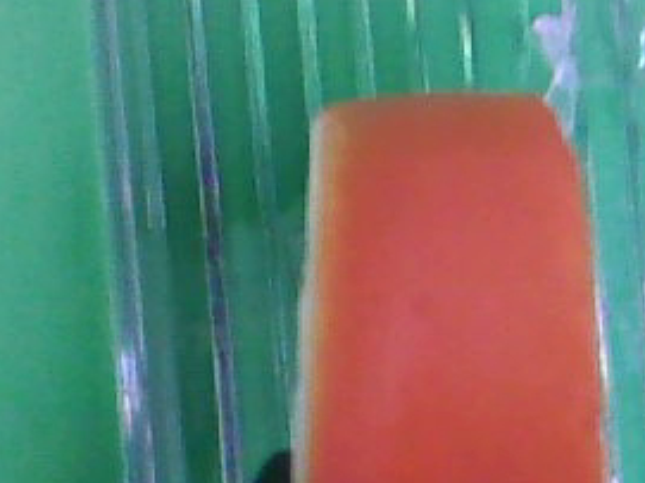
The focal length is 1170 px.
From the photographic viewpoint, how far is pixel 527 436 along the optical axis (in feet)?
0.25

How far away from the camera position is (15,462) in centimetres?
22.6

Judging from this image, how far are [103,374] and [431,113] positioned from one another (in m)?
0.15

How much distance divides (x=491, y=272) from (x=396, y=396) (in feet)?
0.04

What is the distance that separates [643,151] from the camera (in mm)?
244

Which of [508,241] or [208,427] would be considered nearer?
[508,241]

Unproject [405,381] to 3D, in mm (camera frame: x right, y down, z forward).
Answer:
(6, 9, 78)

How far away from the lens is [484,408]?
7.7cm

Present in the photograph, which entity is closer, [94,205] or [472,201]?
[472,201]

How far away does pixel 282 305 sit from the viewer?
0.764 feet

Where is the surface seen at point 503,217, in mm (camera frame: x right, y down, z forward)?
(13, -2, 83)

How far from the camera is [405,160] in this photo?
0.09m

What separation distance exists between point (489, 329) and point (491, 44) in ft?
0.56

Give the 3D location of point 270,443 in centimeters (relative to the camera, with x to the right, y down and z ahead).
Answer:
(-1.0, 4.0, 23.1)

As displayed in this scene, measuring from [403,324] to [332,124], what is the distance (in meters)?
0.02

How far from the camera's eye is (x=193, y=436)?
0.23 m

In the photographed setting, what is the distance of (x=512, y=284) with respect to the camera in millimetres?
80

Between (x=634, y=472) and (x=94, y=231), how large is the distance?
120 mm

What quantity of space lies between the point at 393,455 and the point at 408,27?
0.17 metres

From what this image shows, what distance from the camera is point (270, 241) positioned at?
9.18 inches

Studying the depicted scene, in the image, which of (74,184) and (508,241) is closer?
(508,241)
